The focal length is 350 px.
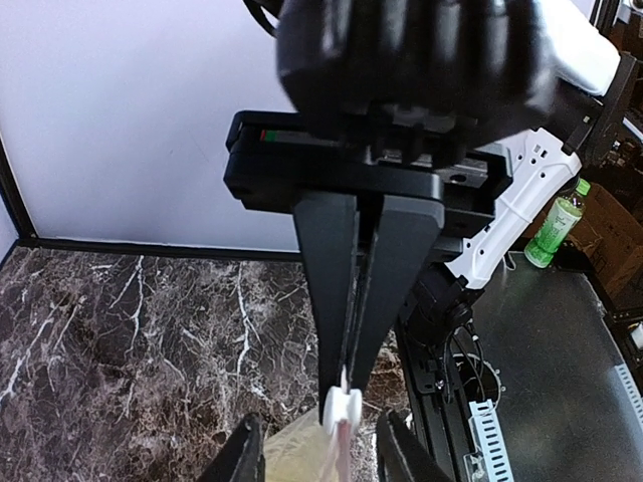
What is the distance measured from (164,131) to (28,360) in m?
0.40

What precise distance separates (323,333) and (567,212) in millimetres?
664

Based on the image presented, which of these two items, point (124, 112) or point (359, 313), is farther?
point (124, 112)

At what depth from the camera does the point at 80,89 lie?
1.333 ft

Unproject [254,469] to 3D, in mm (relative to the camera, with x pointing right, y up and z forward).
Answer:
(-16, -64, 82)

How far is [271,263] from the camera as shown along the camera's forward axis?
0.56 meters

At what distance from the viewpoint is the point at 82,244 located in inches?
21.70

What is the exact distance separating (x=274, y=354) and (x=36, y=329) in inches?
14.68

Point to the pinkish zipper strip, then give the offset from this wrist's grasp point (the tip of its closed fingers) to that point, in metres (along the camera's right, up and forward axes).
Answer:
(344, 442), offset (0.007, -0.007, 0.000)

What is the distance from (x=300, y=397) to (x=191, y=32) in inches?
19.52

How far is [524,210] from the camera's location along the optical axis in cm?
32.0

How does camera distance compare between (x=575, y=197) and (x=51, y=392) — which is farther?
(x=575, y=197)

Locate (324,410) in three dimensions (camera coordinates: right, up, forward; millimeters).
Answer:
(3, -53, 101)

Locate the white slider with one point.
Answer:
(342, 407)

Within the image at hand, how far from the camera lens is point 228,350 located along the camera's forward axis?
43.9 centimetres

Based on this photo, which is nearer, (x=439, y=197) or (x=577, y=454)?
(x=439, y=197)

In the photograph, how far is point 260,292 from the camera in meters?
0.52

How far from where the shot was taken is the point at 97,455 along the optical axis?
11.70 inches

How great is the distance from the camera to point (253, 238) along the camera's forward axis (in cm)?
63.3
